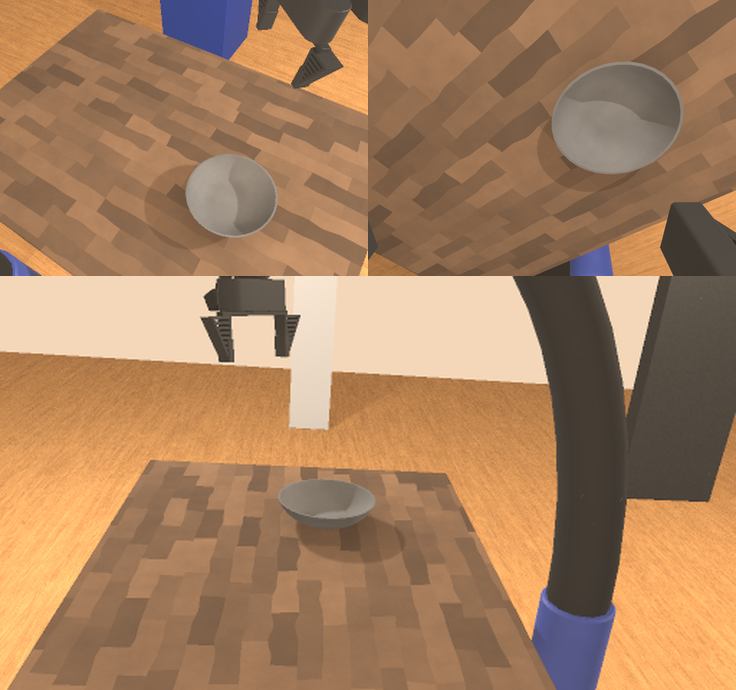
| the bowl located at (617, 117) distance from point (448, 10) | 23 centimetres |
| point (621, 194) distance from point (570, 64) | 22 centimetres |
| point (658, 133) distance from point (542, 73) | 16 centimetres |
